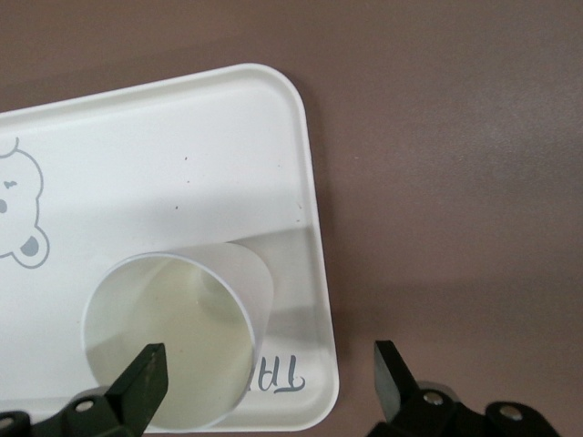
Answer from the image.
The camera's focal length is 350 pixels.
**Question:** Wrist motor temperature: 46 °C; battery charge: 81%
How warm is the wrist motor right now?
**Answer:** 46 °C

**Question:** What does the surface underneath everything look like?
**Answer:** It is a plain, smooth brown surface, like a tabletop.

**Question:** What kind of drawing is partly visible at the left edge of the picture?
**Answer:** A grey cartoon animal outline

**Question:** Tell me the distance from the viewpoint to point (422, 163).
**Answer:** I'd estimate 20.1 centimetres.

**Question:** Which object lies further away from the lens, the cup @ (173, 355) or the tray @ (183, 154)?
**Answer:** It would be the tray.

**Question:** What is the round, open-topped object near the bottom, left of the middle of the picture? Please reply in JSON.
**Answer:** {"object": "cup"}

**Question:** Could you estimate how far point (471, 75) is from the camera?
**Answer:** I'd estimate 19.2 centimetres.

